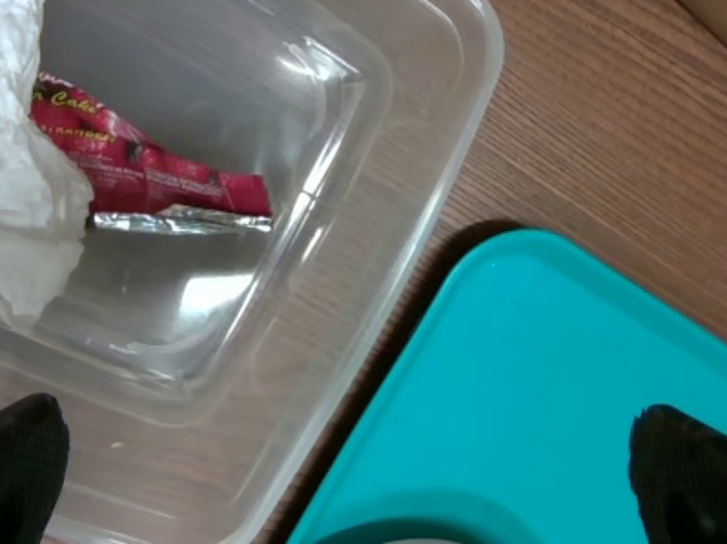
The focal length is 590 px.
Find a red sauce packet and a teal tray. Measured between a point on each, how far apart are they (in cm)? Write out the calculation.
Red sauce packet: at (161, 195), depth ≈ 21.8 cm
Teal tray: at (481, 461), depth ≈ 31.0 cm
Gap across the image ≈ 19.4 cm
Depth gap = 31.0 - 21.8 = 9.2 cm
Straight-line distance = sqrt(gap across the image^2 + depth gap^2) = sqrt(19.4^2 + 9.2^2) = 21.5 cm
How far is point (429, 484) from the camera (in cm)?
30.3
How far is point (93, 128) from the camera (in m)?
0.218
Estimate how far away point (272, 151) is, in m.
0.262
